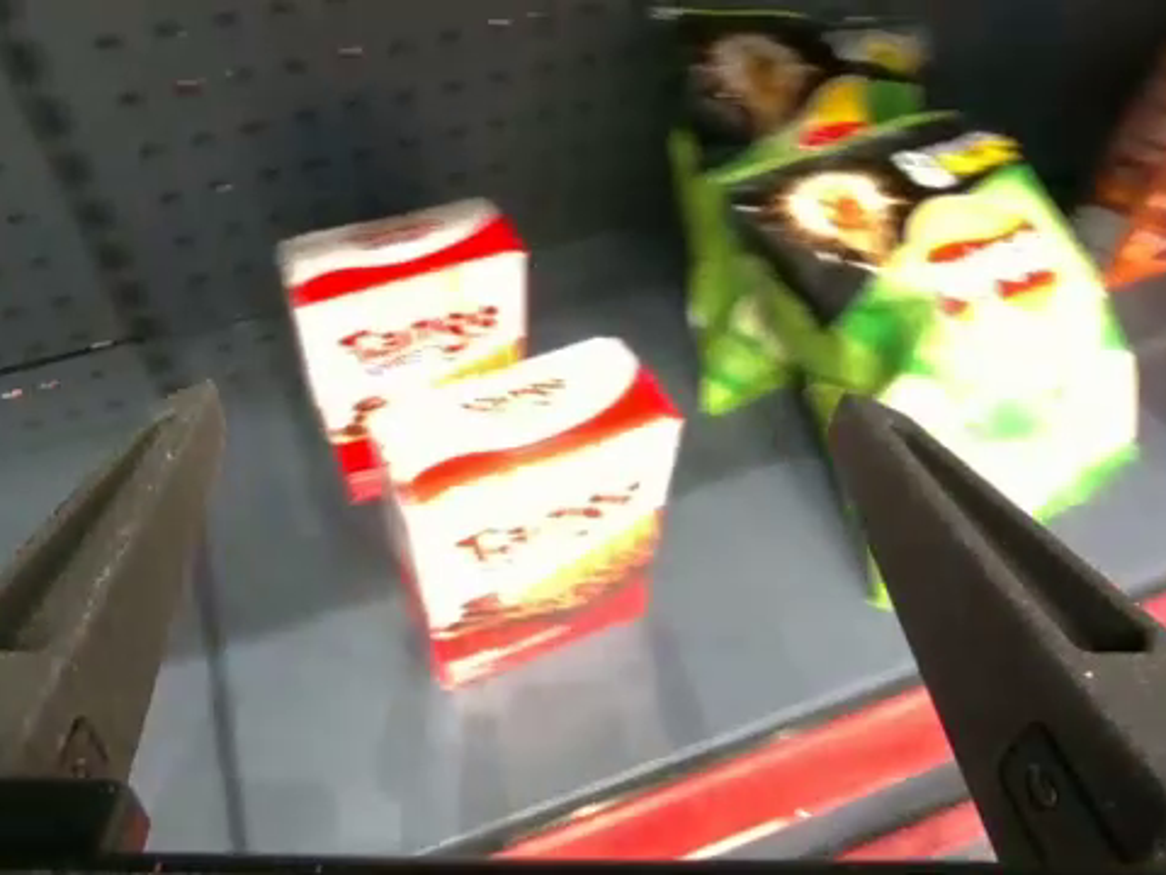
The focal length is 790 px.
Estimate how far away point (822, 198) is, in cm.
35.6
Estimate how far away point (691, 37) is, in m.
0.397
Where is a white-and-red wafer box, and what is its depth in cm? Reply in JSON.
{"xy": [406, 288], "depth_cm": 34.1}
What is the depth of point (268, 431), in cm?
47.2
